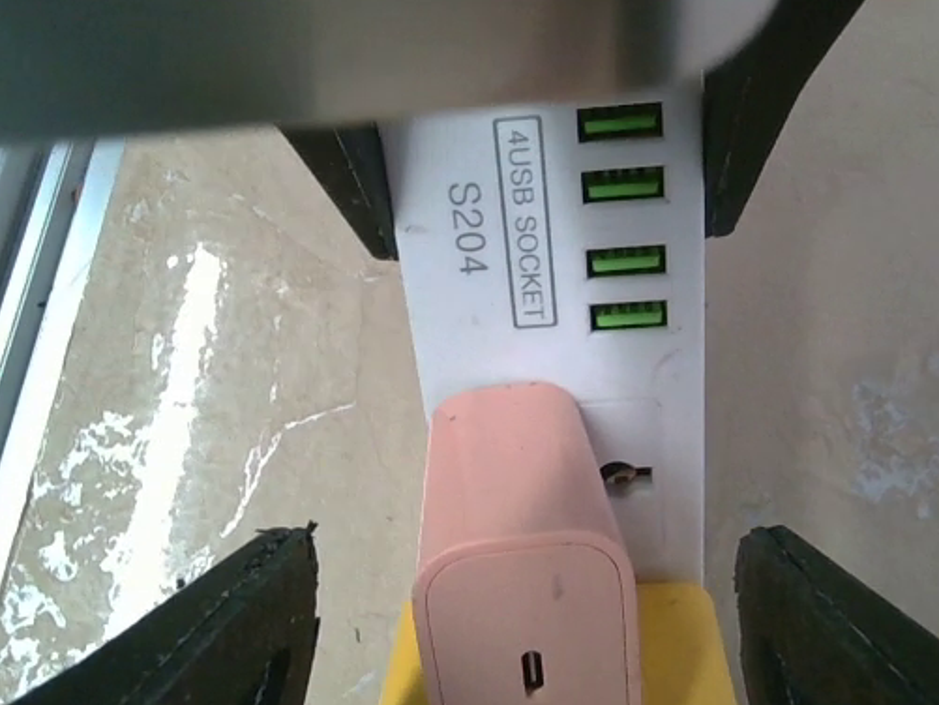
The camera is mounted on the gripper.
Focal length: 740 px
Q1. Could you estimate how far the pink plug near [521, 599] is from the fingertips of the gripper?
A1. 0.7 centimeters

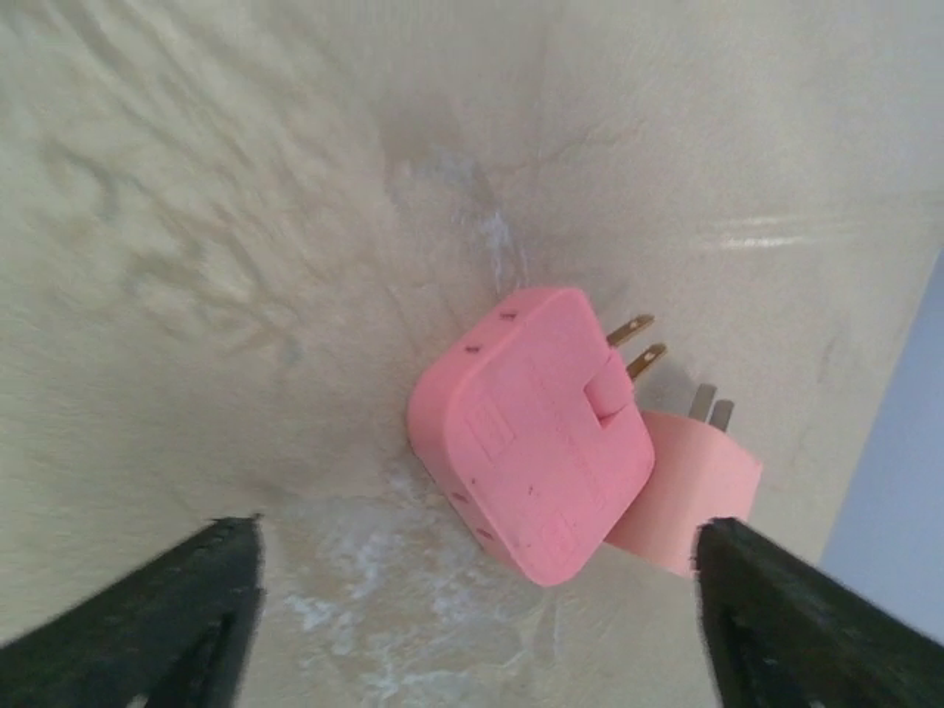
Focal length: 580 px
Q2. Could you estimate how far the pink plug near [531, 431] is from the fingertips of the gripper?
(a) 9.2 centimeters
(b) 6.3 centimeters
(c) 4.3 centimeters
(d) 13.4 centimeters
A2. (c)

